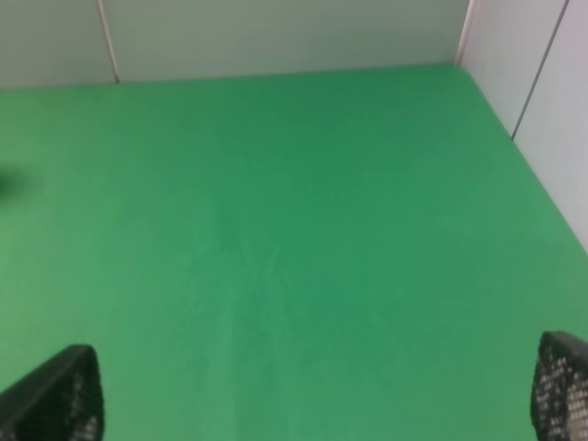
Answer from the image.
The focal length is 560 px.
[request] I want to know how far the surface at (175, 371) is from the camera. A rough figure will do. Reply in plain English.
[reply] Seen from the camera, the surface at (175, 371) lies at a depth of 39 centimeters.
[request] i need the depth for the surface at (182, 140)
A rough figure will do. Reply in plain English.
[reply] Seen from the camera, the surface at (182, 140) lies at a depth of 58 centimeters.
[request] Estimate the true distance between the surface at (547, 41) and the surface at (175, 371). A rough figure will do. Reply in plain English.
[reply] Measured in 3D, the distance from the surface at (547, 41) to the surface at (175, 371) is 43 centimeters.
